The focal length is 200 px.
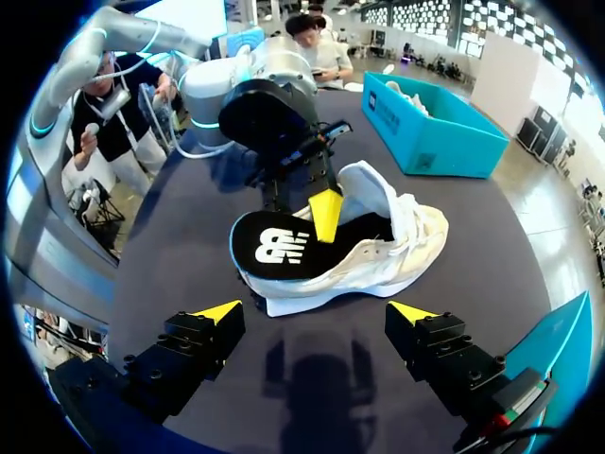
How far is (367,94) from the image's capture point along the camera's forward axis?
48.5 centimetres

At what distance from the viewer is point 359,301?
0.247 meters

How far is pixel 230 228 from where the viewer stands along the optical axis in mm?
315

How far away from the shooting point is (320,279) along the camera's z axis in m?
0.178

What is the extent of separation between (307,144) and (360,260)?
0.121 m

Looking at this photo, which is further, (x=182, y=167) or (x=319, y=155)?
(x=182, y=167)

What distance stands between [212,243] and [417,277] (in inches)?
12.63

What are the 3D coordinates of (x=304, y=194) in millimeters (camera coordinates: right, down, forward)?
(-20, -68, 351)

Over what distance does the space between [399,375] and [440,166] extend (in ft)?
1.330

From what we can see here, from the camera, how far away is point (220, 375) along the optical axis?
0.189 m

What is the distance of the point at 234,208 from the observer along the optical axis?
0.339m

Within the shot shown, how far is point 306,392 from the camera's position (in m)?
0.183

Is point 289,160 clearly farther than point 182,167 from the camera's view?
No

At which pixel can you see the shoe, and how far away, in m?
(397,246), 0.188 m

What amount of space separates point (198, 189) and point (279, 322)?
32.8 cm

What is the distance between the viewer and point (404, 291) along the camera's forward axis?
0.823ft

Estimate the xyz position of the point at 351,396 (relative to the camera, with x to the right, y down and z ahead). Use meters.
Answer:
(0.043, 0.199, 0.178)

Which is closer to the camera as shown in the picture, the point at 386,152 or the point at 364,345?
the point at 364,345
